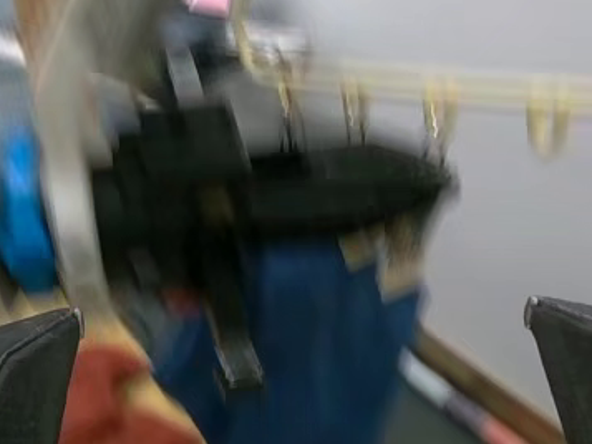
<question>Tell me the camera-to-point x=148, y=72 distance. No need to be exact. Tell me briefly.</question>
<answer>Point x=148, y=72 sits about 18 cm away.</answer>
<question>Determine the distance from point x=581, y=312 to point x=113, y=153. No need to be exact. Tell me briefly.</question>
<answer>That's roughly 12 cm.</answer>
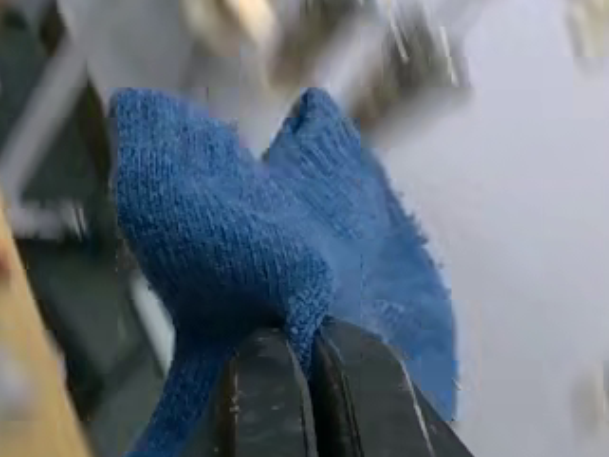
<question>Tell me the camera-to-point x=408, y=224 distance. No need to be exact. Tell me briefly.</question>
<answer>Point x=408, y=224 sits about 15 cm away.</answer>
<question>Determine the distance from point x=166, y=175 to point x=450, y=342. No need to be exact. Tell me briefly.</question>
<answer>That's roughly 6 cm.</answer>
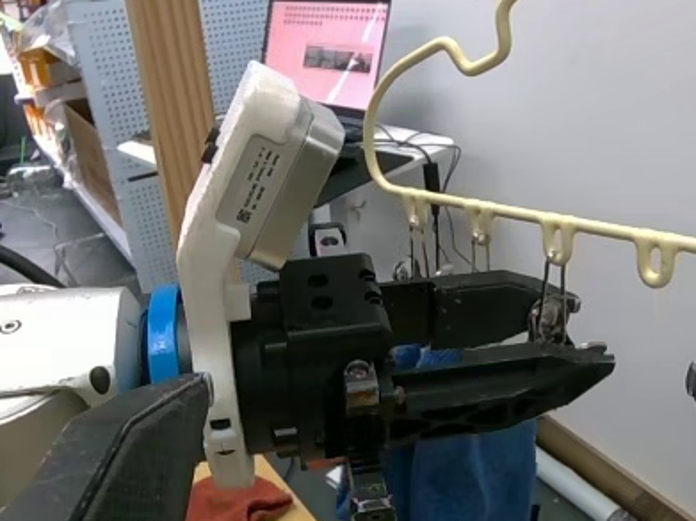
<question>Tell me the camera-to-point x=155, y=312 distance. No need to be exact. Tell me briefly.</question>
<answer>Point x=155, y=312 sits about 20 cm away.</answer>
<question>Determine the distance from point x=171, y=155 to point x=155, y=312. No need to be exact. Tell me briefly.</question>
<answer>That's roughly 34 cm.</answer>
